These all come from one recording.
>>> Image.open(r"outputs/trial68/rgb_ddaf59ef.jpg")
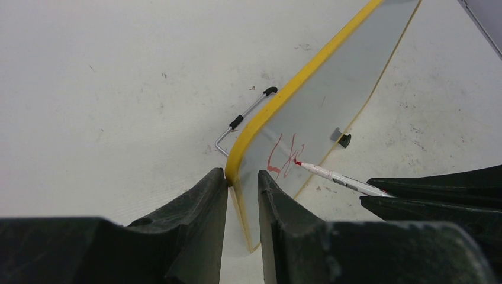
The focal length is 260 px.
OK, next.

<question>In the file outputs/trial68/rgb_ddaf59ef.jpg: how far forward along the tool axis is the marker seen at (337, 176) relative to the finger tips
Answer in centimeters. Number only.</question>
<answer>5.2</answer>
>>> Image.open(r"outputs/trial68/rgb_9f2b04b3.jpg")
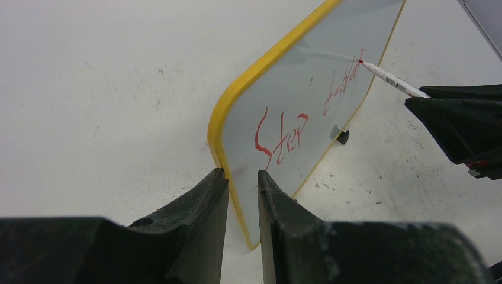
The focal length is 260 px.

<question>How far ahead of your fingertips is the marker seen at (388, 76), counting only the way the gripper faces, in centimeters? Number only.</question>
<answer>15.8</answer>
